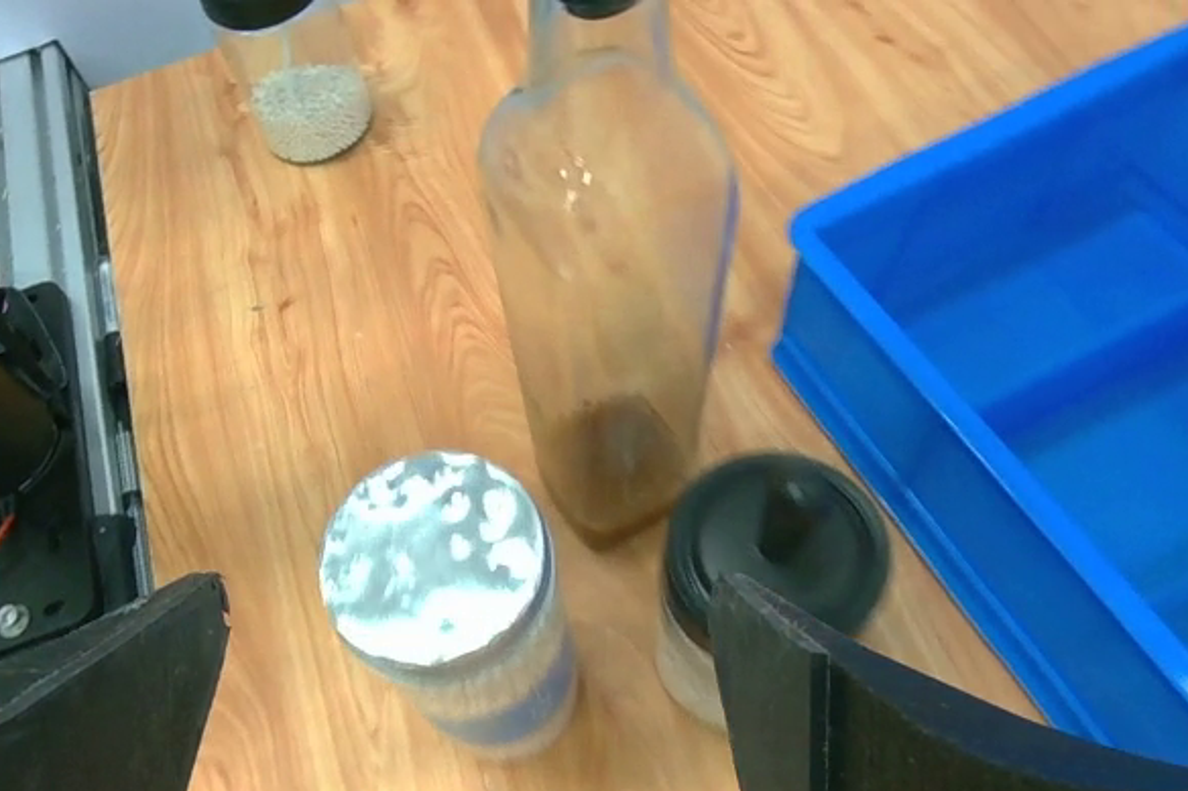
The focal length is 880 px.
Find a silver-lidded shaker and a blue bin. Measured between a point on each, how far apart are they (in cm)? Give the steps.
Silver-lidded shaker: at (438, 548), depth ≈ 21.3 cm
Blue bin: at (1097, 411), depth ≈ 35.7 cm
Difference across the image ≈ 26.5 cm
Depth difference = 35.7 - 21.3 = 14.4 cm
Distance = √(difference across the image² + depth difference²) = √(26.5² + 14.4²) = 30.2 cm
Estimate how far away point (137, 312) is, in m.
0.46
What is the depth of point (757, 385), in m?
0.39
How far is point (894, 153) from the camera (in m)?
0.43
